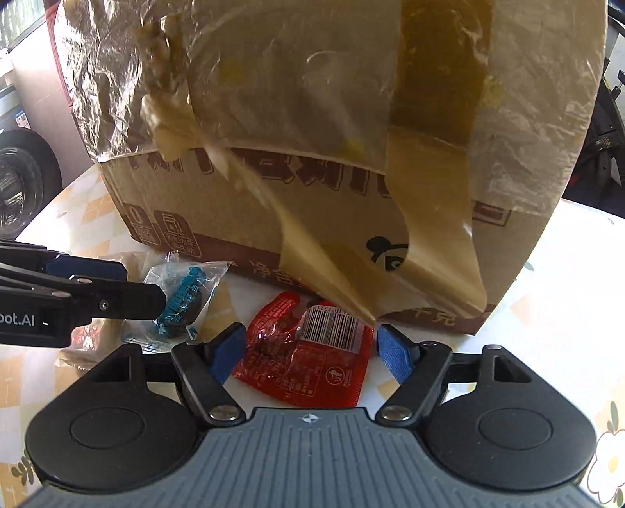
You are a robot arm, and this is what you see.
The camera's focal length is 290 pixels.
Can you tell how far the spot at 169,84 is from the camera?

4.0 in

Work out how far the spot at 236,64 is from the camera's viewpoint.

3.5 in

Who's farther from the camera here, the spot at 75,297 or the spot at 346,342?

the spot at 346,342

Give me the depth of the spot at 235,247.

6.9 in

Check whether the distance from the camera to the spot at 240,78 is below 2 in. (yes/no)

no

